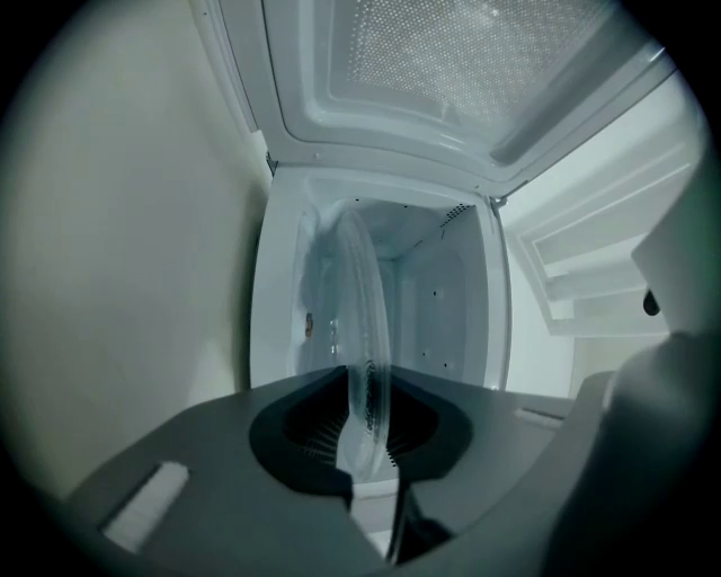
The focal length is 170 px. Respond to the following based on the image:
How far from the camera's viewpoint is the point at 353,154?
11.3 cm

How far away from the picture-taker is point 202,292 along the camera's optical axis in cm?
8.3

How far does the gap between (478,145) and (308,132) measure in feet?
0.42

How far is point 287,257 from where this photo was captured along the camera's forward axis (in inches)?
4.72

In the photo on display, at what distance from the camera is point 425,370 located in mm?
267

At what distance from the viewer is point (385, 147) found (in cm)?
10.4

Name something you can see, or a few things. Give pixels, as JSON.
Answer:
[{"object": "open door", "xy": [451, 69]}, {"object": "plate", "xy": [366, 327]}]

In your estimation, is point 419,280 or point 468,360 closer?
point 468,360

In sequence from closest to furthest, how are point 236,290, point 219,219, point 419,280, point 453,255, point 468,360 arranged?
1. point 219,219
2. point 236,290
3. point 468,360
4. point 453,255
5. point 419,280

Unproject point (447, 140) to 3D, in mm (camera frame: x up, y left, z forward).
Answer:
(107, -67, 94)

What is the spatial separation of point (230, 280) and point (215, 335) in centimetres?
4.2

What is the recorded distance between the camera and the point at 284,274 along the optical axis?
118 millimetres

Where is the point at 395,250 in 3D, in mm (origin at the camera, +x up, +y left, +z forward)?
(71, -81, 339)

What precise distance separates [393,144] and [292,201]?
0.293 ft

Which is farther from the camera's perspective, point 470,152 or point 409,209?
point 409,209

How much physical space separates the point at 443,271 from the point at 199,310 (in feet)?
0.86

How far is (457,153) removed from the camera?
0.331ft

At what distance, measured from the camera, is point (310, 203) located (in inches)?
6.01
